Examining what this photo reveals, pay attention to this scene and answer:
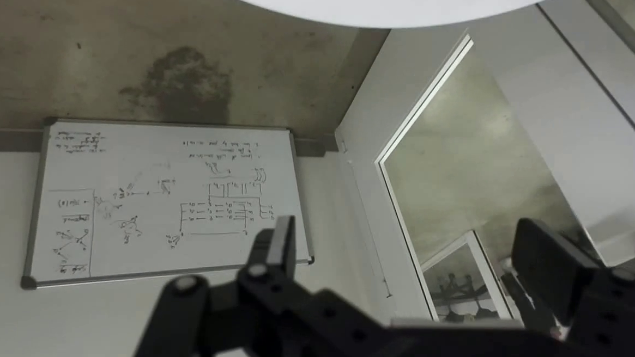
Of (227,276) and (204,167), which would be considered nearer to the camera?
(227,276)

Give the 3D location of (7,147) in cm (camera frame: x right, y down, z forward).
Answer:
(-108.2, -10.9, 142.7)

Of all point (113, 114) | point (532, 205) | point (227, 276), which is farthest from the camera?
point (532, 205)

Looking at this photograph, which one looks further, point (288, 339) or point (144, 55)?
point (144, 55)

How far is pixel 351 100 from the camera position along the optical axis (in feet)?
5.795

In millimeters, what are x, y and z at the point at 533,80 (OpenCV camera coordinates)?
(467, -213, 859)

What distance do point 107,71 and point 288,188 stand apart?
76.4 cm

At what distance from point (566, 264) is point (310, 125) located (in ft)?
5.745

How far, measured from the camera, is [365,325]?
3.41 inches

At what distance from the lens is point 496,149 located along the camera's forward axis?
2.245 metres

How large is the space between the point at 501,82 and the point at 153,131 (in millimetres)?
1262

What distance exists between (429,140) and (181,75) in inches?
48.10

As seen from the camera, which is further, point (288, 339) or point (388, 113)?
point (388, 113)

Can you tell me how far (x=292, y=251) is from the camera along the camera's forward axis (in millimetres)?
136

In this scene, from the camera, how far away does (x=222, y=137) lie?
1.680m

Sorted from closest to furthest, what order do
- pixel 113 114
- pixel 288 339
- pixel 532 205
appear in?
1. pixel 288 339
2. pixel 113 114
3. pixel 532 205

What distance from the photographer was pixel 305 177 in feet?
5.659

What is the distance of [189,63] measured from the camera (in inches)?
56.79

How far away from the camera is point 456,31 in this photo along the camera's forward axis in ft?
3.687

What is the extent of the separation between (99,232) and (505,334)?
4.743 ft

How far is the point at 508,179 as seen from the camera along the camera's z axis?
2.590 m

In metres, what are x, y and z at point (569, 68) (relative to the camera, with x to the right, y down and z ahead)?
(0.501, -0.219, 0.789)

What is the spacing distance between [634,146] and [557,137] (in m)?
0.141
